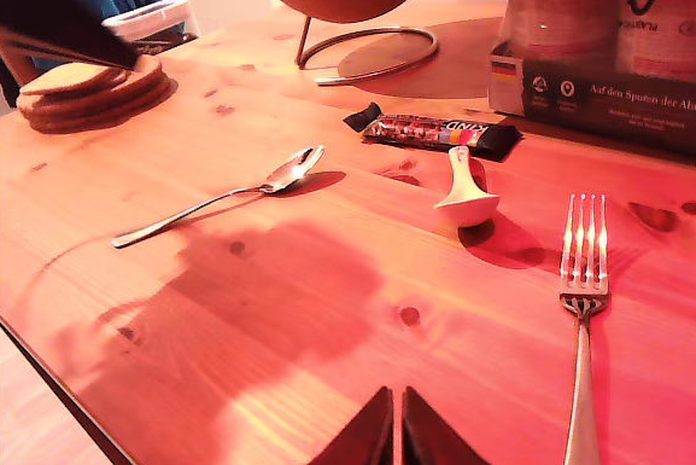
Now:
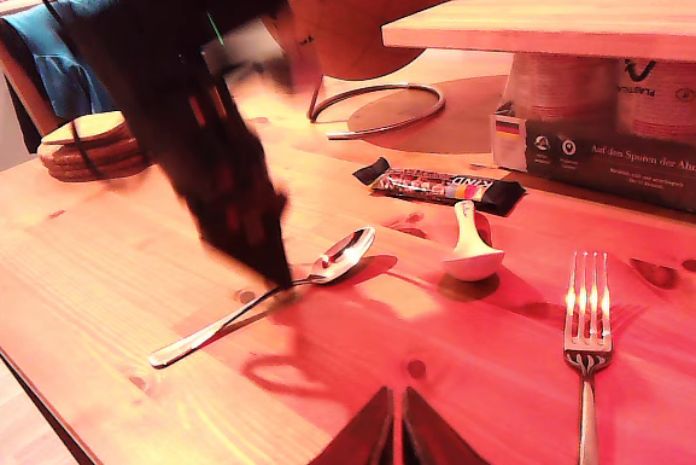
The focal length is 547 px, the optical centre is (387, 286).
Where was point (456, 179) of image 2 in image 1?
[450, 124]
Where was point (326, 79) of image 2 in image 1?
[314, 22]
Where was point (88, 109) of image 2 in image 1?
[69, 57]
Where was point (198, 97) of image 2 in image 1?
moved
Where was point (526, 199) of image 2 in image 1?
[523, 144]
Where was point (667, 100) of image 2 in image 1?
[670, 35]
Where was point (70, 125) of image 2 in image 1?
[49, 74]
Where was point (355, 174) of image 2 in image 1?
[345, 121]
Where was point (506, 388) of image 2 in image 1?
[500, 333]
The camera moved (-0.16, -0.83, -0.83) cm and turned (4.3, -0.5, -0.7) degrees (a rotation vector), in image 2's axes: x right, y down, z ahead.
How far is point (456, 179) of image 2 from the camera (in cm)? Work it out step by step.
In image 1: (450, 124)
Lens distortion: small
With the camera's turn undone = (450, 124) rotated by (-4.3, 0.5, 0.7) degrees = (455, 168)
Shift in y = 168 - 179 = -11 px
Pixels from centre = 168 - 286 = -118 px
Depth = (focal length * move down - pixels from centre * move ahead) / shift = (547 * (-0.83) - (-118) * (-0.83)) / (-11) = (-454.01 - 97.94) / (-11) = -551.95 / (-11) = 50.2 cm
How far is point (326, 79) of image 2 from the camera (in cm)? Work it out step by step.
In image 1: (314, 22)
Lens distortion: small
With the camera's turn undone = (314, 22) rotated by (-4.3, 0.5, 0.7) degrees = (324, 70)
Shift in y = 70 - 79 = -9 px, too small to triangulate
Depth by eye ≈ 94.5 cm
